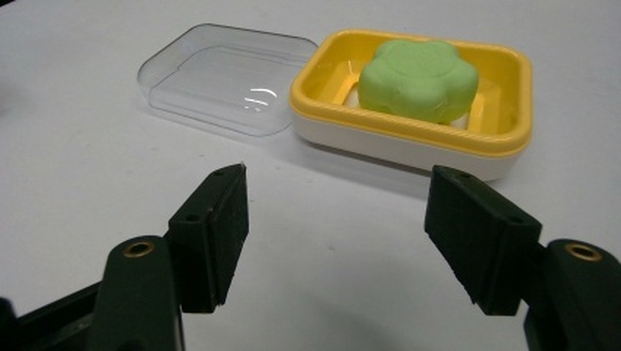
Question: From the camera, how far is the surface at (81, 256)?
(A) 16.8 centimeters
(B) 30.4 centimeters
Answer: A

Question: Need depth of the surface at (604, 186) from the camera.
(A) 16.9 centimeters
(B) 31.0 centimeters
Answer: A

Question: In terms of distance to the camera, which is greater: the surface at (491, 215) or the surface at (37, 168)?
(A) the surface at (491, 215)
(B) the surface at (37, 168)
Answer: B

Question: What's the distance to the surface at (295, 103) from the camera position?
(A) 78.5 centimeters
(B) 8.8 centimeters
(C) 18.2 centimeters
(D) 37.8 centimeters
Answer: C

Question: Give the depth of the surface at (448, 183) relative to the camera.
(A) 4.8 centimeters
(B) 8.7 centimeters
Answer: B

